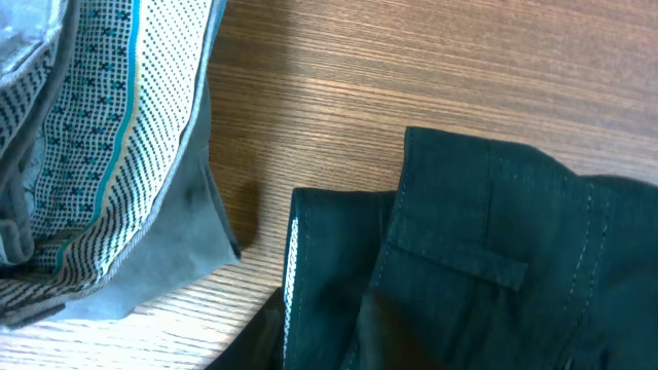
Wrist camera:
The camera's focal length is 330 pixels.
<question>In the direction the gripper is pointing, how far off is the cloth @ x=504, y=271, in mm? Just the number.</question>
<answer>39</answer>
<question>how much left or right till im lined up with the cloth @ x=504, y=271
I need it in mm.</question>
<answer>74 to the right</answer>
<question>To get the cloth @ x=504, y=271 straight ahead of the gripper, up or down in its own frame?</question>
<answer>down</answer>
